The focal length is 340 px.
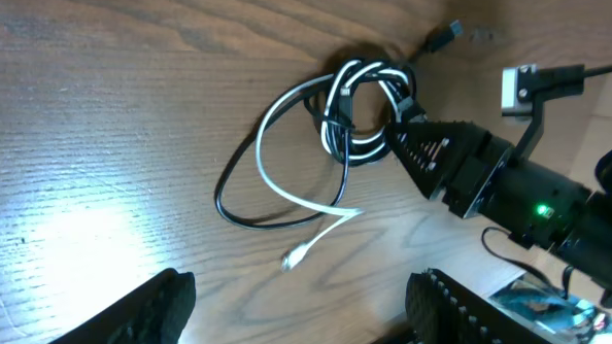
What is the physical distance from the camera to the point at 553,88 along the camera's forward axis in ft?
0.80

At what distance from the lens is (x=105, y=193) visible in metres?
0.20

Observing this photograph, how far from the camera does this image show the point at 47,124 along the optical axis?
173 millimetres

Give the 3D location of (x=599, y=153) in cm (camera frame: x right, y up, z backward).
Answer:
(63.3, 3.9, -72.1)

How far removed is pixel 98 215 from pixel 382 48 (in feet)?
0.84

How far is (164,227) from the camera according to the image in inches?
9.14

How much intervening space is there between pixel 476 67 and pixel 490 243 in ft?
1.21

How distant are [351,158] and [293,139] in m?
0.06

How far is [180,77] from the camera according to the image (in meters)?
0.20

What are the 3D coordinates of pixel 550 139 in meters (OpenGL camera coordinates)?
(0.453, 0.060, -0.617)

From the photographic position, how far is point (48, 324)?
0.21 m

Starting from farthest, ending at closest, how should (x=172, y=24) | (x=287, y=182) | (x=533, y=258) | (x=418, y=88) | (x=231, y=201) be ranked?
(x=533, y=258)
(x=418, y=88)
(x=287, y=182)
(x=231, y=201)
(x=172, y=24)

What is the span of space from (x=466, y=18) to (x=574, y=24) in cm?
29.6

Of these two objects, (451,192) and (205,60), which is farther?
(451,192)

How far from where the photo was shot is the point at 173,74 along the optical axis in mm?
201

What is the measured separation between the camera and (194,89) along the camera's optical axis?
0.695 ft

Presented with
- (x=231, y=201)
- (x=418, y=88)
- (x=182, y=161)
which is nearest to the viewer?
(x=182, y=161)

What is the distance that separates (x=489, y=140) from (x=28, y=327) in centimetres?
33.3

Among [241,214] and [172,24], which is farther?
[241,214]

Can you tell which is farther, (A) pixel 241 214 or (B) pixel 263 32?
(A) pixel 241 214

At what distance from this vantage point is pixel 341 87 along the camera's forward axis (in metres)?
0.26

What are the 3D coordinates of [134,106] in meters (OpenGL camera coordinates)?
(-0.101, 0.038, -0.195)

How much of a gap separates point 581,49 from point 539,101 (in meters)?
0.45
